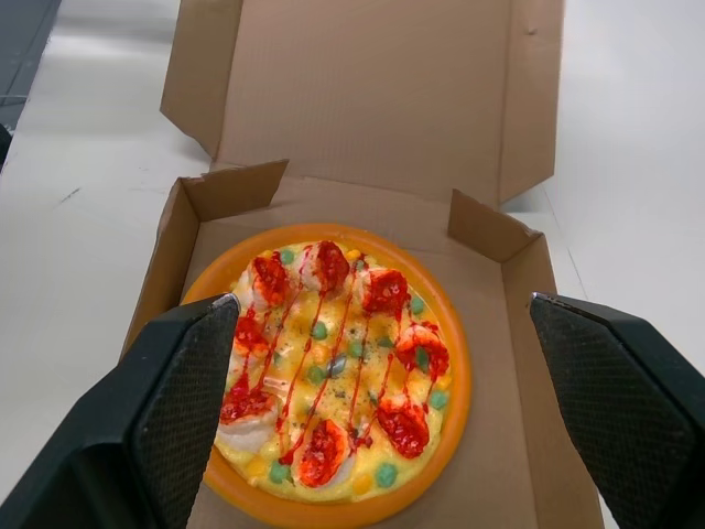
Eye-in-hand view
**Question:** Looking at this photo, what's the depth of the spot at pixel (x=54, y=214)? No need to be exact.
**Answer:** 27 cm

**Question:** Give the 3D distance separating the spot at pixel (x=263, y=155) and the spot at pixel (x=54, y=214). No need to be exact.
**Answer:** 14 cm

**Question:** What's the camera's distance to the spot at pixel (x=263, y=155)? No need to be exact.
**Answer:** 31 cm

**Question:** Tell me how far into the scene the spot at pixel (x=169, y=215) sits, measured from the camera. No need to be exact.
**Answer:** 24 cm

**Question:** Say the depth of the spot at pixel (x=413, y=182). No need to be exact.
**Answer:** 32 cm

